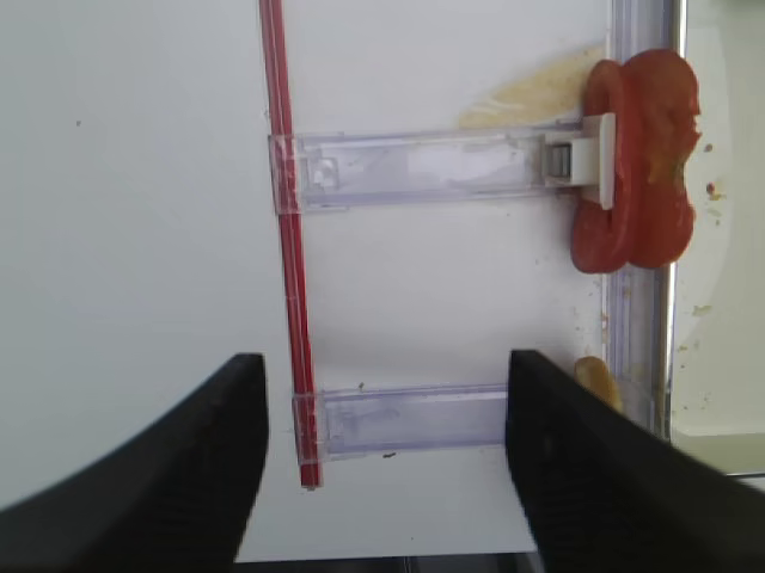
If this photo were printed on thin paper and held up to a light, would the red strip @ (x=271, y=23) look to the right or left of the tomato slice @ (x=604, y=233) when seen from the back?
a) right
b) left
-> a
With x increasing rightward, is the step dx from the image centre to the tomato slice @ (x=604, y=233) positive?
a) no
b) yes
-> b
